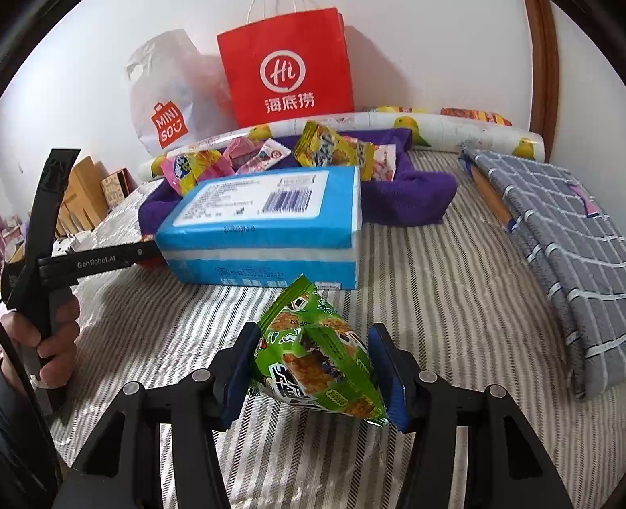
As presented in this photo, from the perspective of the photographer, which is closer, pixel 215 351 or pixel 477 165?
pixel 215 351

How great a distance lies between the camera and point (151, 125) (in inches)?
16.40

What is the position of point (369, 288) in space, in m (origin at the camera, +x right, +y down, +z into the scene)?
(0.040, 0.024, 0.169)

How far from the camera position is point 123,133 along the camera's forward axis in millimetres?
566

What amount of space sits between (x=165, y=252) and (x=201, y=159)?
0.17 meters

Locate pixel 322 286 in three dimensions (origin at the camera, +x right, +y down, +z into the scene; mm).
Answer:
(7, 22, 170)

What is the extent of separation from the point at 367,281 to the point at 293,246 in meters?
0.06

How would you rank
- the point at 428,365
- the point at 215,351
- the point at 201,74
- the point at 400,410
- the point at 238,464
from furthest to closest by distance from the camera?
the point at 201,74 → the point at 215,351 → the point at 428,365 → the point at 238,464 → the point at 400,410

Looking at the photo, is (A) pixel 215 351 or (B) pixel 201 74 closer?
(A) pixel 215 351

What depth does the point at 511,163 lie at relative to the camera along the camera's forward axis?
0.24 m

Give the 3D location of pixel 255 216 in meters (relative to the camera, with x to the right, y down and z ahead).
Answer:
(-0.036, -0.024, 0.152)

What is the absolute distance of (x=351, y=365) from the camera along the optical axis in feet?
0.28

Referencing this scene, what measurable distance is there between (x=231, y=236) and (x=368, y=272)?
0.10 meters

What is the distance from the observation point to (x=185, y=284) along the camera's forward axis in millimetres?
201

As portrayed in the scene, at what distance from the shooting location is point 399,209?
20.6 centimetres

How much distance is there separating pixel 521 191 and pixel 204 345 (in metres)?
0.31

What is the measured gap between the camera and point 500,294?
0.474ft

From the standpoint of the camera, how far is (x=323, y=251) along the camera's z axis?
5.87 inches

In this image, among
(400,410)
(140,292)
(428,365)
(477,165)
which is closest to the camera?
(400,410)

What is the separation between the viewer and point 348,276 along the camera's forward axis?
16.0cm

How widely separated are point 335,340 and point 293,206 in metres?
0.09

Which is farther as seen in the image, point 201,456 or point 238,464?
point 238,464

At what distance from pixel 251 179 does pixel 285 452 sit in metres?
0.20
